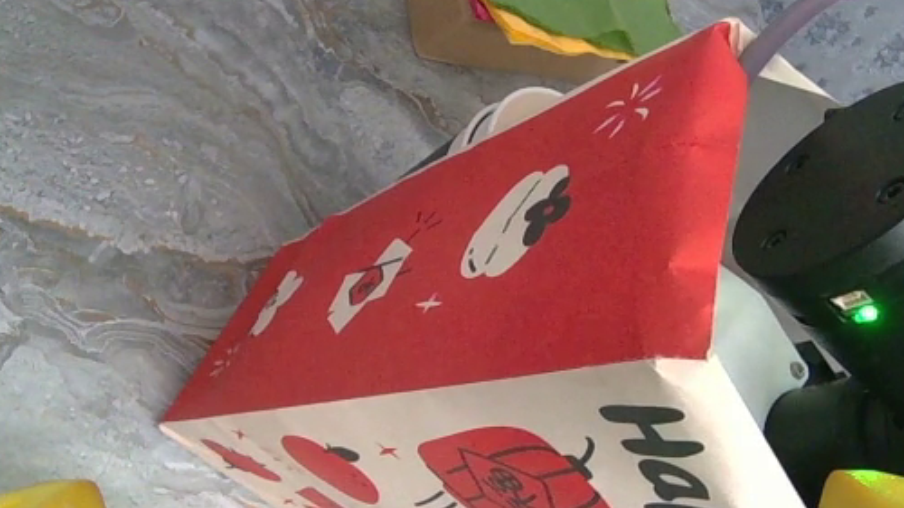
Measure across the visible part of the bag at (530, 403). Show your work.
Actual size ≈ 24.5 cm
Edges: (213, 466), (795, 351)
Size in pixels = sqrt((795 - 213)^2 + (466 - 351)^2) = 593 px
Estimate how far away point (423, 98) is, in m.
0.455
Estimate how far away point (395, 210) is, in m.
0.253
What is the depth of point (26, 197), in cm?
30.5
